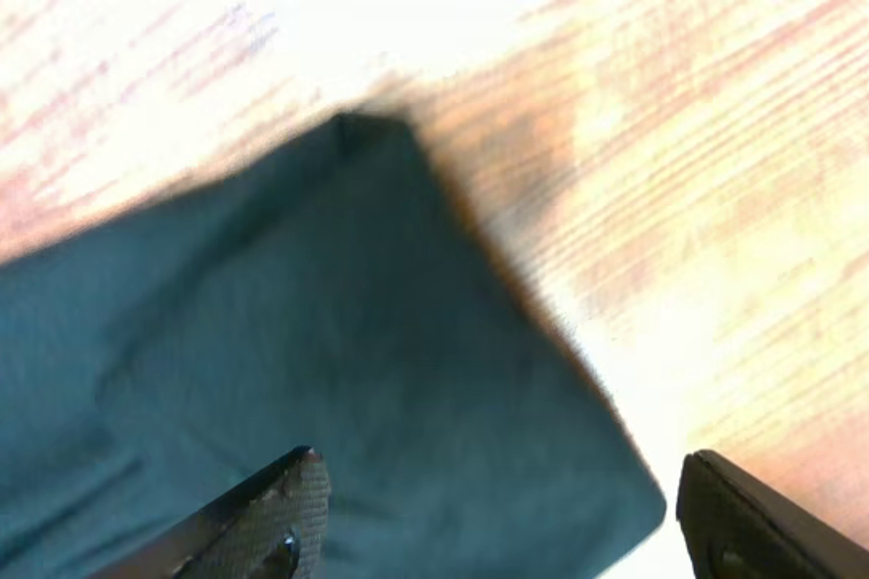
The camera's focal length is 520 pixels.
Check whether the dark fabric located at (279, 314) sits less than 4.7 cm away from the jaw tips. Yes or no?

No

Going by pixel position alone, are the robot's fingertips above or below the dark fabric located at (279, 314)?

Below

